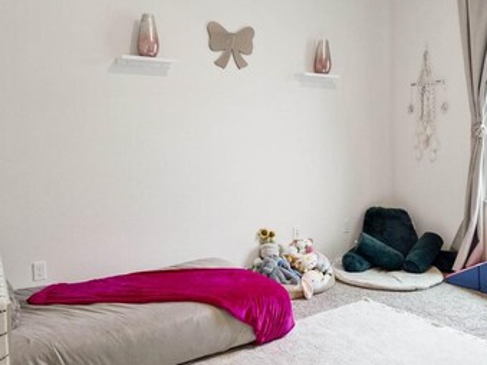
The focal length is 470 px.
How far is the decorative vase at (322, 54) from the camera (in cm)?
401.2
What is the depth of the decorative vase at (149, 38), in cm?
315.0
